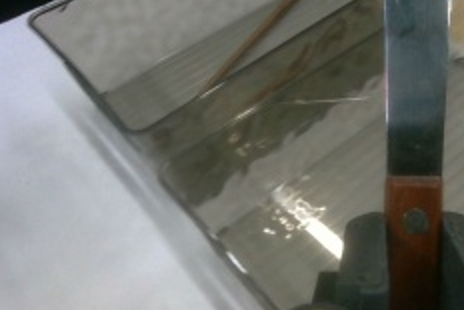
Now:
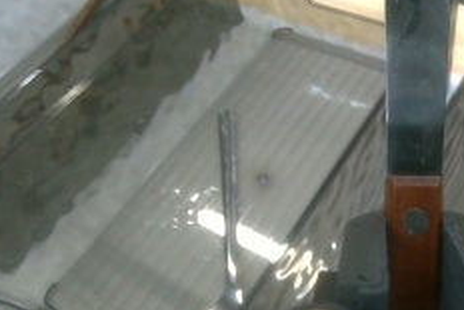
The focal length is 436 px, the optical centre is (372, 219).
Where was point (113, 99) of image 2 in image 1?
[328, 87]
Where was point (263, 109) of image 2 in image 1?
hidden
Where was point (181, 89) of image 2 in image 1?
[374, 91]
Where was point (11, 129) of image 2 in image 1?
[243, 90]
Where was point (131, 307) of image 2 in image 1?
[286, 269]
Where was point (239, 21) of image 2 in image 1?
hidden
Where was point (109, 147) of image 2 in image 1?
[308, 126]
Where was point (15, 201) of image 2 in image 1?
[233, 152]
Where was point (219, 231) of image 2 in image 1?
hidden
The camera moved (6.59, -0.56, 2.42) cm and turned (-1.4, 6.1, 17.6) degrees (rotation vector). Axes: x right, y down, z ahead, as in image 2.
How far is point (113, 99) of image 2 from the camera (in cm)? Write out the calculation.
Same point in image 1: (328, 87)
Lens distortion: small
With the camera's turn undone = (328, 87) rotated by (1.4, -6.1, -17.6) degrees = (240, 100)
Parallax in x = 240 - 113 = 127 px
Pixels from centre = 240 - 372 = -132 px
Depth = (focal length * move right - pixels from centre * move ahead) / parallax = (436 * 6.59 - (-132) * 2.42) / 127 = (2873.24 - (-319.44)) / 127 = 3192.68 / 127 = 25.1 cm
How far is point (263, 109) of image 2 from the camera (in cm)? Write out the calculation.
Same point in image 1: hidden, so can't triangulate
Depth by eye ≈ 30.7 cm
